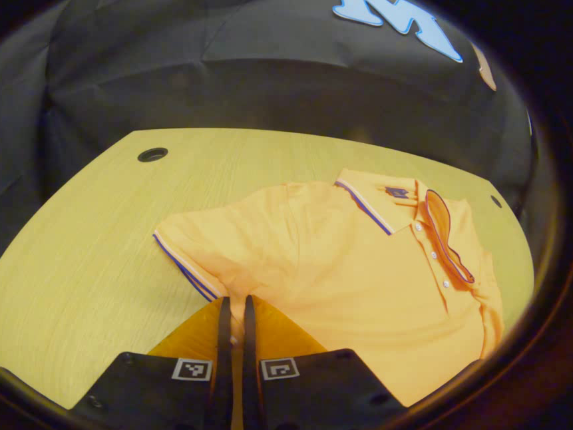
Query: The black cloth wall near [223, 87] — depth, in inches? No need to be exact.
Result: 14
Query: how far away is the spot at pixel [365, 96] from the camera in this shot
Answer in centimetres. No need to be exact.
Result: 35
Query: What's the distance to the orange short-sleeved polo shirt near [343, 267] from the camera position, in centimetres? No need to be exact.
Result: 18
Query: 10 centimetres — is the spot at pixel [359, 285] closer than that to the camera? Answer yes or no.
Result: no
